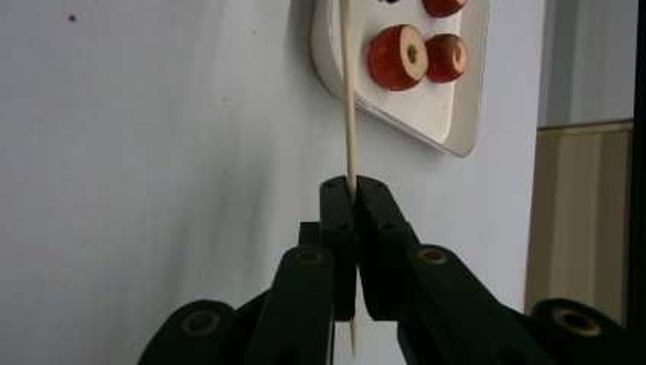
[INFO] d(the thin wooden skewer at (352, 184), the tray at (431, 110)) (centimeters): 14
[INFO] width (the red cored fruit at (398, 63)) (centimeters): 3
[INFO] the red cored fruit at (398, 63) range from camera (centimeters): 15
[INFO] the tray distance from lens (centimeters): 21
